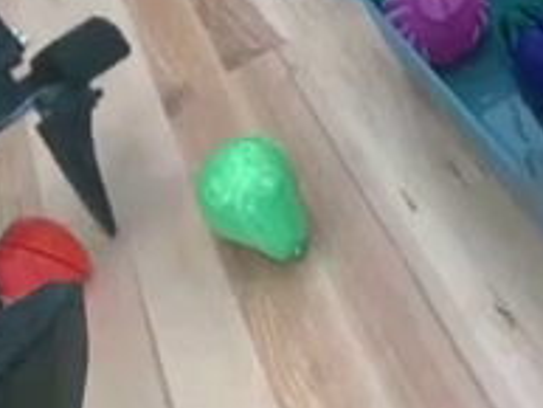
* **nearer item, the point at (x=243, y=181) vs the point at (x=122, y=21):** point at (x=243, y=181)
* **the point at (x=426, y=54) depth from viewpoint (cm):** 45.4
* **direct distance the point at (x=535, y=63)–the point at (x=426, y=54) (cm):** 5.8
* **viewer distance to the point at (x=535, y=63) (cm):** 41.6
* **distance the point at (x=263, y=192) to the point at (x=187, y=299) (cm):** 6.9
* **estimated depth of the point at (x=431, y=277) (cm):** 40.0
